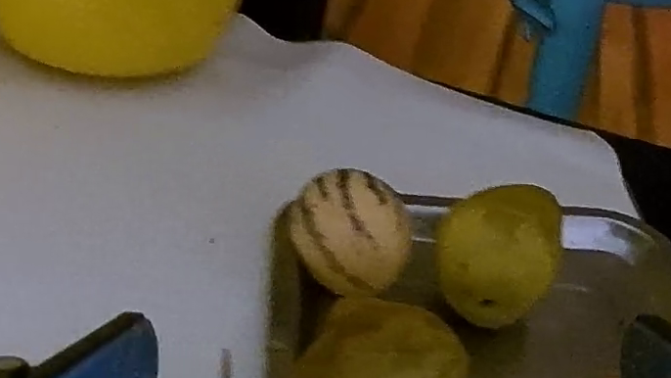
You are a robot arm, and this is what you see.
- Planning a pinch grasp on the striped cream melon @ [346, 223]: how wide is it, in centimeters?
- ~5.4 centimeters
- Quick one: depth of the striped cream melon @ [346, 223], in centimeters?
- ~29.2 centimeters
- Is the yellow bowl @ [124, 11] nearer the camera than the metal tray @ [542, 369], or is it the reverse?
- The metal tray
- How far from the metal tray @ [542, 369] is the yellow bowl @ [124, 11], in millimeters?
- ~288 millimeters
